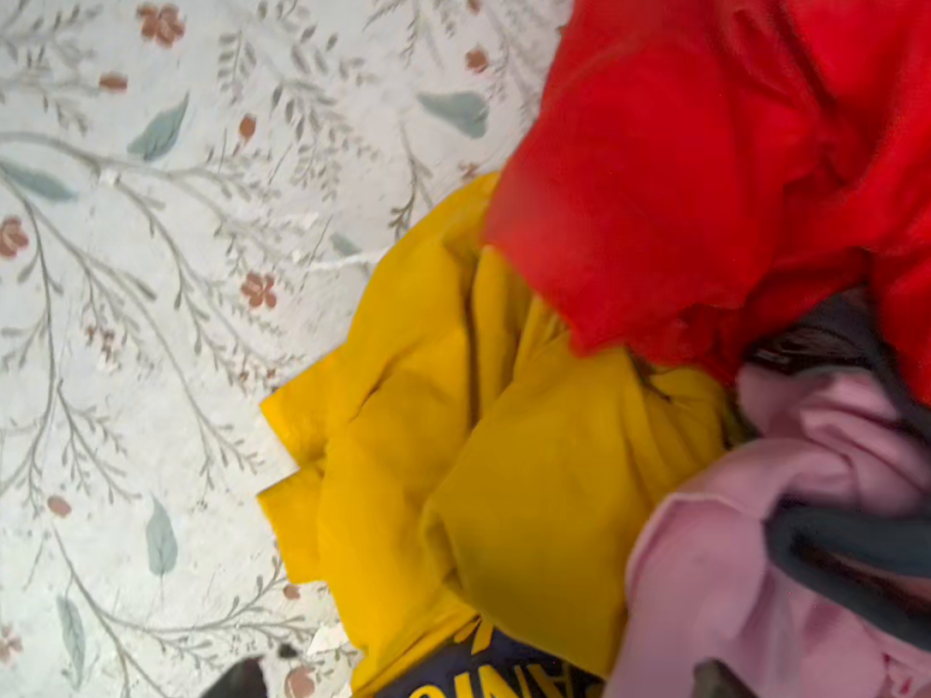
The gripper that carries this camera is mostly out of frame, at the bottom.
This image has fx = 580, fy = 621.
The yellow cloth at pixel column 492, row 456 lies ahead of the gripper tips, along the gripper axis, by 0.08 metres.
